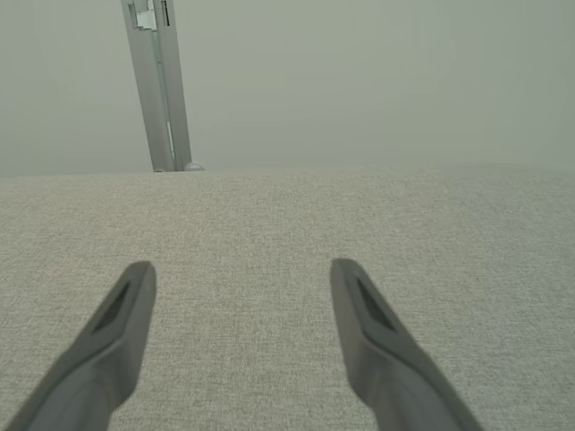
Looking through the camera, point (x=237, y=324) is about 24.1 cm away.
Looking through the camera, point (x=476, y=254) is about 31.0 cm away.
Looking through the camera, point (x=123, y=255) is about 29.0 cm away.
Looking through the camera, point (x=384, y=179) is about 40.6 cm away.
